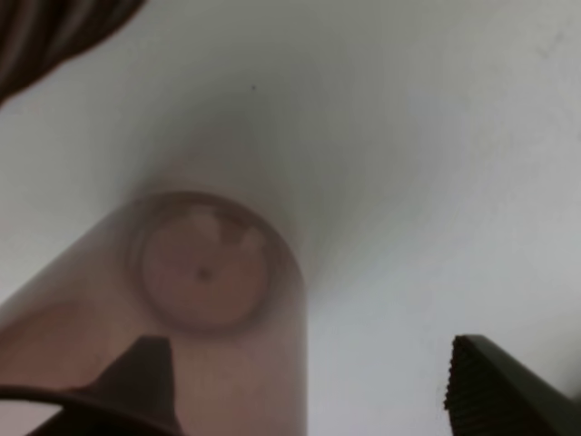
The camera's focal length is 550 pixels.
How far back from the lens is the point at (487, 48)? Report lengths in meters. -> 0.129
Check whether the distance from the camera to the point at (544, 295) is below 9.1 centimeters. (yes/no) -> No.
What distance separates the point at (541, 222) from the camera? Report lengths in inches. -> 5.7
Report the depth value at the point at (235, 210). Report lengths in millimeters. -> 146
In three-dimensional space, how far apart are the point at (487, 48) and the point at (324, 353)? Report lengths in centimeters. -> 9.3
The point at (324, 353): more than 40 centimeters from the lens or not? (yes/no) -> No.
